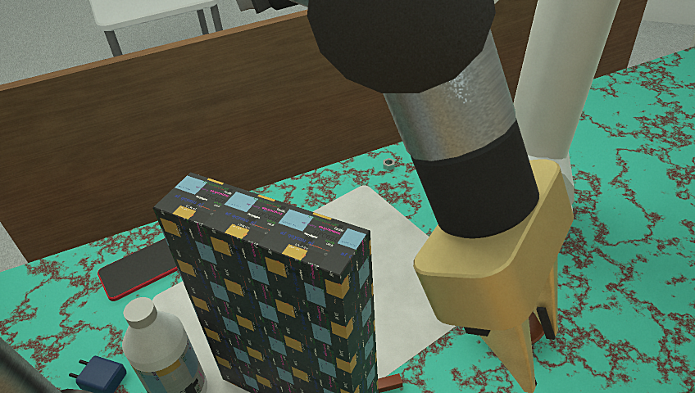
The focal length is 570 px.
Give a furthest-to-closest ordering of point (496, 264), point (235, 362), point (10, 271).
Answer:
point (10, 271) → point (235, 362) → point (496, 264)

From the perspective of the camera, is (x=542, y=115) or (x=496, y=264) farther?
(x=542, y=115)

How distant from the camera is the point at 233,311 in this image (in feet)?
1.802

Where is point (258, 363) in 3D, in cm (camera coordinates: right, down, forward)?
(-9.5, 17.8, 60.3)

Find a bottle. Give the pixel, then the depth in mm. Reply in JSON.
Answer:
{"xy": [161, 350], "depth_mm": 583}

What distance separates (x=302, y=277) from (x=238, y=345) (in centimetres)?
19.3

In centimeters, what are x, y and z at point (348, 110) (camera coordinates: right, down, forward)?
(0.2, -17.3, 113.4)

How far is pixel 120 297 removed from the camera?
78.9 cm

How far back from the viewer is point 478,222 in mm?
243

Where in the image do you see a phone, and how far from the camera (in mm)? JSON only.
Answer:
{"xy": [137, 270], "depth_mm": 817}

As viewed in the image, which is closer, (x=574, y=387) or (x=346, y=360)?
(x=346, y=360)

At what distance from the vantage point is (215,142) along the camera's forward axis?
3.456 ft

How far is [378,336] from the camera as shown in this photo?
2.359 feet

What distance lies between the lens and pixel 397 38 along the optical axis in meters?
0.201

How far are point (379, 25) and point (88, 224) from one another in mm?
989

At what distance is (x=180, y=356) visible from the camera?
605 millimetres

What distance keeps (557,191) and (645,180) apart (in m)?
0.734

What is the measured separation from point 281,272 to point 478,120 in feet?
0.901

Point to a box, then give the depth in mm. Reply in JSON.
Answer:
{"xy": [274, 288], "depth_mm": 482}

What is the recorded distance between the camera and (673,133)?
984mm

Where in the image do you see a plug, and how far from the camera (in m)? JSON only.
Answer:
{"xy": [100, 375], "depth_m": 0.679}
